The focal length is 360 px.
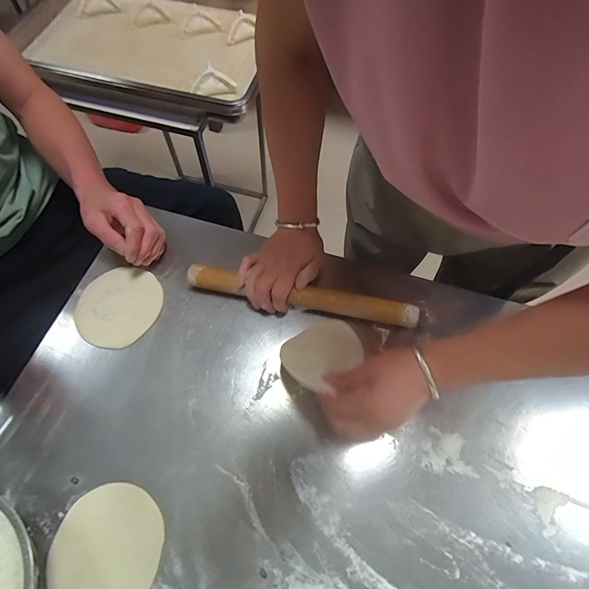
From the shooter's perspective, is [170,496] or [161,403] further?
[161,403]

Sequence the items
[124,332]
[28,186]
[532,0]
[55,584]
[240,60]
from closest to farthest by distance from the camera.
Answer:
[532,0] → [55,584] → [124,332] → [28,186] → [240,60]

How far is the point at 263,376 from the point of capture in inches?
17.98

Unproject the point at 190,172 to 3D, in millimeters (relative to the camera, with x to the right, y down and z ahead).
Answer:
(-442, -517, 1507)

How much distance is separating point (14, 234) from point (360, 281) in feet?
2.046

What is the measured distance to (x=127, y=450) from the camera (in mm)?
415

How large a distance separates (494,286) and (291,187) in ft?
1.133

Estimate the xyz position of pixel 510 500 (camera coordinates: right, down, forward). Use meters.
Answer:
(0.242, 0.231, 0.399)

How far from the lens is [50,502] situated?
1.286 ft

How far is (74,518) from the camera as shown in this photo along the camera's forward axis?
0.378m

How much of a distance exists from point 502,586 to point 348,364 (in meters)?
0.267

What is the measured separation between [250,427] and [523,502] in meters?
0.320

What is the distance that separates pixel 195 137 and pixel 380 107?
0.629 metres

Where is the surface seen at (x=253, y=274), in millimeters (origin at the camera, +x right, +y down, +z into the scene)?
(-54, -27, 474)

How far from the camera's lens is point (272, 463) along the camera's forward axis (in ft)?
1.359

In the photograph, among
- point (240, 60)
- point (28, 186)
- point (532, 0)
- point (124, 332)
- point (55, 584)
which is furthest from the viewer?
point (240, 60)

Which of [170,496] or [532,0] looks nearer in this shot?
[532,0]

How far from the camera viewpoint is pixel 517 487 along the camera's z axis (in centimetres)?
40.3

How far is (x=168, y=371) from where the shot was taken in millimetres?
461

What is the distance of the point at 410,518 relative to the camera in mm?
390

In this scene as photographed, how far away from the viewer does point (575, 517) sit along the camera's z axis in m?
0.387

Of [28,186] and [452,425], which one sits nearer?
[452,425]

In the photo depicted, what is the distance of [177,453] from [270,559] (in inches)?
5.97
